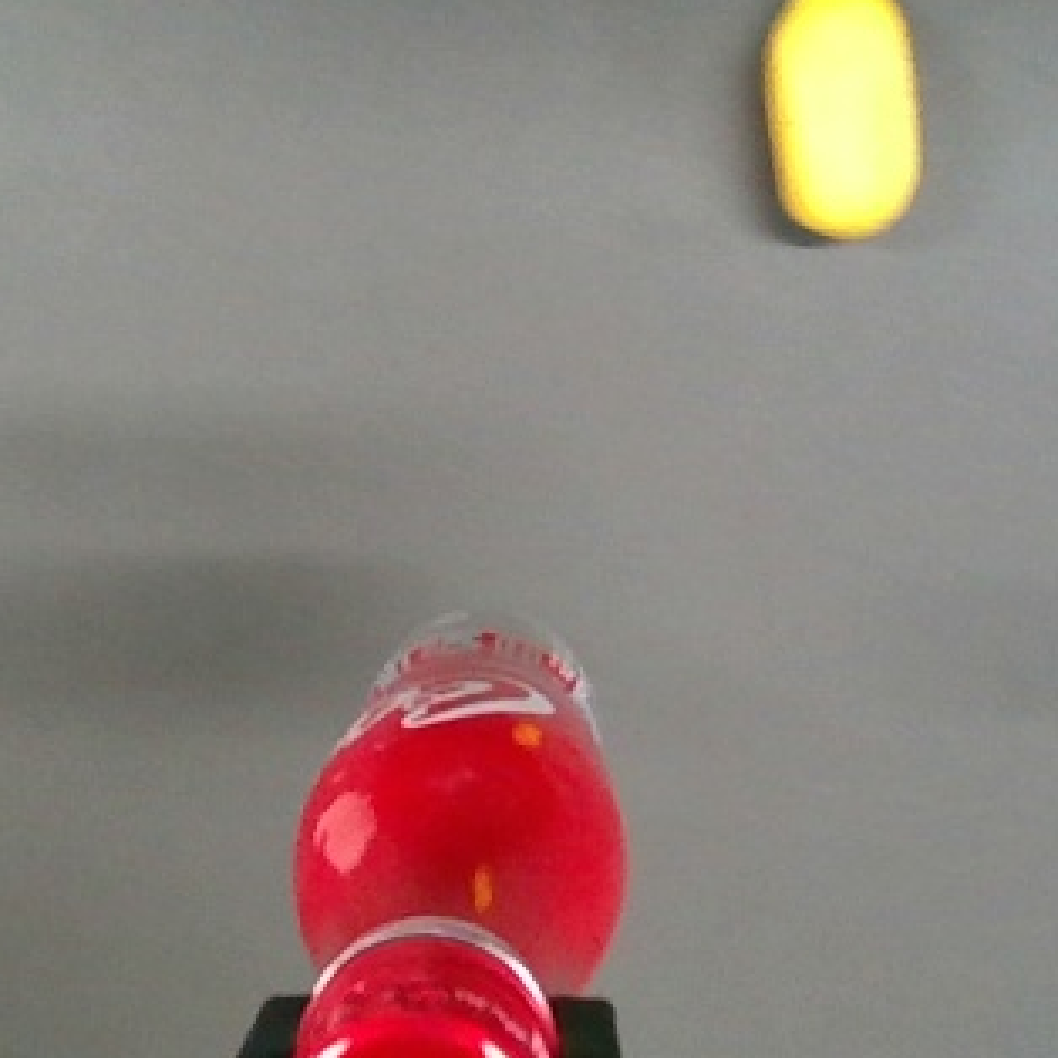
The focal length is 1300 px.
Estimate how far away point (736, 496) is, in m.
0.520
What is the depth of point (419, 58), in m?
0.468
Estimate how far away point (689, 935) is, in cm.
59.3
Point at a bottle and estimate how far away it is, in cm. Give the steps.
Position in the image: (459, 864)
Endpoints: (301, 926), (608, 938)
Size in the image = √((608 - 301)² + (938 - 926)²) = 307 px
Real size ≈ 4.3 cm
Depth = focal length · real size / size in the image = 1300 · 4.3 / 307 = 18.2 cm
